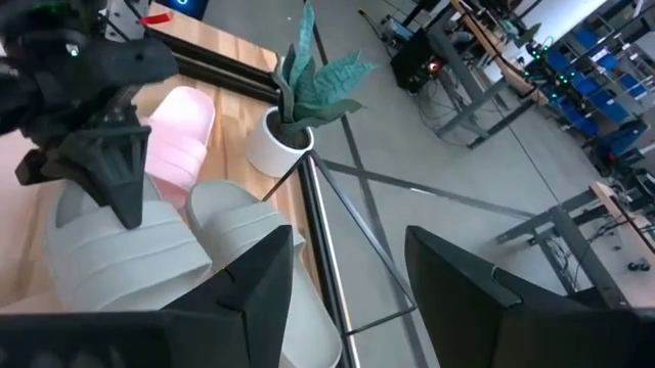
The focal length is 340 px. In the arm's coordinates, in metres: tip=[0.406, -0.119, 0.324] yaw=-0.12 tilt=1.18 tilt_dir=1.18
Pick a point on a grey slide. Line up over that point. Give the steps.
Grey slide: at (121, 270)
Spot straight below the gripper: below the picture
Offset right in the picture: about -0.064 m
Offset up in the picture: about 0.054 m
Picture right, in the arm's axes = (cos(yaw), sin(yaw)) = (cos(-0.12), sin(-0.12)) = (0.993, -0.120)
Picture up, in the arm's axes = (-sin(yaw), cos(yaw)) = (0.120, 0.993)
Move = offset right * picture right + offset up * picture up = -0.064 * (0.993, -0.120) + 0.054 * (0.120, 0.993) = (-0.057, 0.061) m
New position = tip + move = (0.406, -0.119) + (-0.057, 0.061) = (0.349, -0.058) m
Distance to move = sqrt((-0.057)^2 + 0.061^2) = 0.083 m
Lined up to begin with (within 0.02 m)? 0.083 >= 0.02, so no
